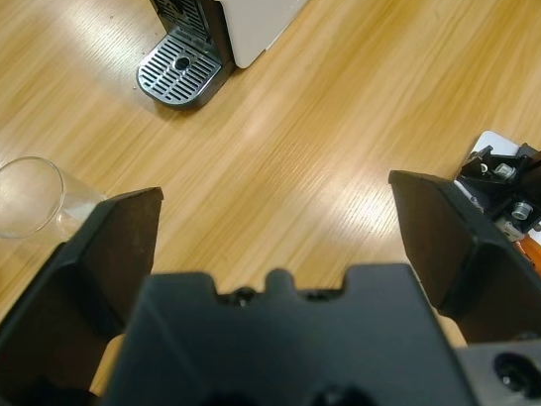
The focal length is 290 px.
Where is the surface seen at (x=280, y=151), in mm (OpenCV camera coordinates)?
(12, -60, 338)

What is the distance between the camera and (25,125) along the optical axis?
35.8cm

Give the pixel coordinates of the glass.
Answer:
[32, 195]

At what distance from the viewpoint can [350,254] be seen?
30.3 centimetres

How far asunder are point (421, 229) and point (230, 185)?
0.249m

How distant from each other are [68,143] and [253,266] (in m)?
0.264

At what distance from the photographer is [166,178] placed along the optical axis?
0.334 m

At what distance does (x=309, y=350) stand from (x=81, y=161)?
379mm

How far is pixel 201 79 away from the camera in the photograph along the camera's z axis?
337 mm

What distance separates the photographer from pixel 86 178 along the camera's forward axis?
0.337 m

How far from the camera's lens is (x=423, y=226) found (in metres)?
0.100

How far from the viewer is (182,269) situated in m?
0.306

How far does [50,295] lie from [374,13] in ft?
1.494

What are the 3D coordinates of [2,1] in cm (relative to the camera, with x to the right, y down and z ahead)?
(-38.8, -29.2, 41.5)

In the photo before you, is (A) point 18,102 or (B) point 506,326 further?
(A) point 18,102

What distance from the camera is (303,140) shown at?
34.1cm

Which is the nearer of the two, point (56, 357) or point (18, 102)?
point (56, 357)

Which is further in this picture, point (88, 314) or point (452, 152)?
point (452, 152)
